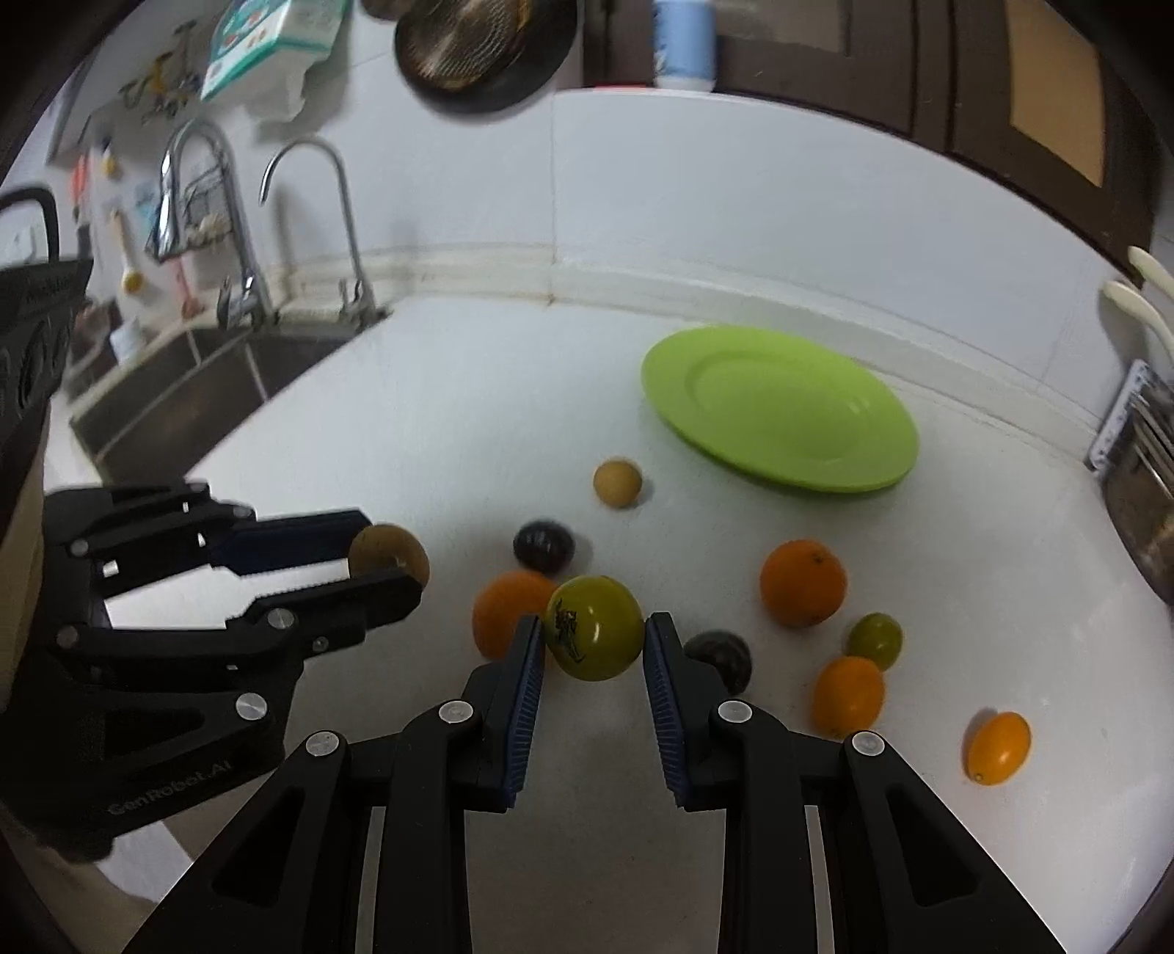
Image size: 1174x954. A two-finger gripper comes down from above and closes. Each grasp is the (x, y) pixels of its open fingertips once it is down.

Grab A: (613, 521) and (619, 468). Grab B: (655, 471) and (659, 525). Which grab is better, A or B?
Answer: A

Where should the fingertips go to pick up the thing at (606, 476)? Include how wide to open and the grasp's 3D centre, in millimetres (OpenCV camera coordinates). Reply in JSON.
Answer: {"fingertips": [[562, 474], [675, 512]], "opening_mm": 67, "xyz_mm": [12, -6, 244]}

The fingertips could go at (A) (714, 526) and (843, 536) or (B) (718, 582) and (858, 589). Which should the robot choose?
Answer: B

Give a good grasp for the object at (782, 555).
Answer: [[740, 563], [847, 632]]

